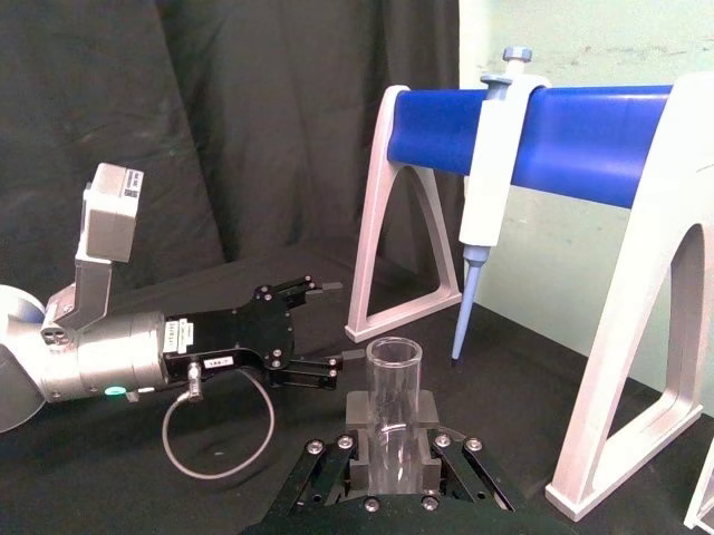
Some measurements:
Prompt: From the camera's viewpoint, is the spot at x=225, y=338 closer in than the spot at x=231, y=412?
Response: Yes

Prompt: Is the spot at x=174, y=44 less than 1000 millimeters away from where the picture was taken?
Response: Yes

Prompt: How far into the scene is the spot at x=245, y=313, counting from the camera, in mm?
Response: 357 millimeters

